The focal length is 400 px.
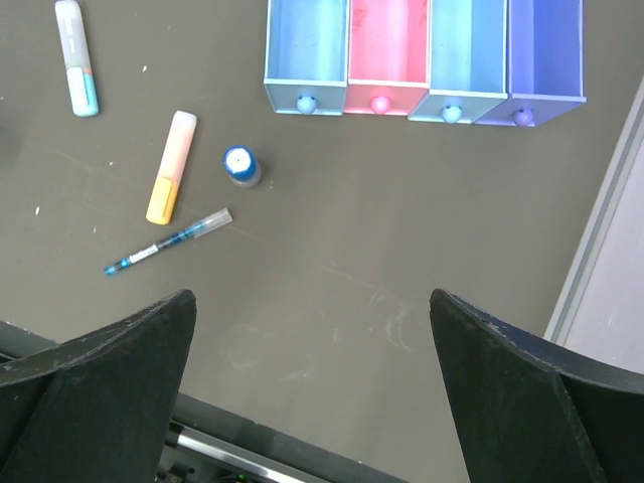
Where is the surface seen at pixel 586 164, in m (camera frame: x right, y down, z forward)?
(0.299, -0.091, 0.442)

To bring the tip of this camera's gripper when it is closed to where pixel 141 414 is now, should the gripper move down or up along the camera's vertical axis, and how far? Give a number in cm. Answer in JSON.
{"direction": "down", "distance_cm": 2.5}

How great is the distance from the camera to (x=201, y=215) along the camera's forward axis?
1.355 ft

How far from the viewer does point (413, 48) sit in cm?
39.7

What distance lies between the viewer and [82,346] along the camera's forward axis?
3.55 inches

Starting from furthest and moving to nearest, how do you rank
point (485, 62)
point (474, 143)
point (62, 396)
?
point (474, 143)
point (485, 62)
point (62, 396)

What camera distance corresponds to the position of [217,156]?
41.5 centimetres

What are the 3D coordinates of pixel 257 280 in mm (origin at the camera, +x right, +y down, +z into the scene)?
(-68, 37, 416)

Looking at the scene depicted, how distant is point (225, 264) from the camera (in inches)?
16.30

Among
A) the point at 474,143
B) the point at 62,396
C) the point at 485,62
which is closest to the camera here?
the point at 62,396

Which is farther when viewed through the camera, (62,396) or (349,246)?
(349,246)

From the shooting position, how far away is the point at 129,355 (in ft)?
0.32

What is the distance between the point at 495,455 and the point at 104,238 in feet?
1.36

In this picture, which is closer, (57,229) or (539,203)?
(57,229)

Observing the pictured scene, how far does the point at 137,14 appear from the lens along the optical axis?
412 millimetres

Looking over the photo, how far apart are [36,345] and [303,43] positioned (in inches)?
16.72

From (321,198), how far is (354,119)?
0.307 feet

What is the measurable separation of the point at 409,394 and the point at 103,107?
0.45 meters

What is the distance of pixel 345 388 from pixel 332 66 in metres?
0.34

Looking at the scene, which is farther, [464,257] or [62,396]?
[464,257]

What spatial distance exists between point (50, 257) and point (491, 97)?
462mm

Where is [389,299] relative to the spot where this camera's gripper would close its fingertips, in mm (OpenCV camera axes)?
(77, 38, 275)

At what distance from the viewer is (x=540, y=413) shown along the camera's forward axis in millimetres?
76

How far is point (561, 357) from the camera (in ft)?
0.28

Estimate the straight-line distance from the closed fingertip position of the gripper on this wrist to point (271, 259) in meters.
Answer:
0.27

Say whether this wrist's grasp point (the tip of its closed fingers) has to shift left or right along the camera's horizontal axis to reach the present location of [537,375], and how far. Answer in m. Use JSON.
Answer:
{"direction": "right", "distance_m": 0.046}

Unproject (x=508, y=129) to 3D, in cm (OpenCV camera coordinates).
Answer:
(20.8, -12.9, 43.6)
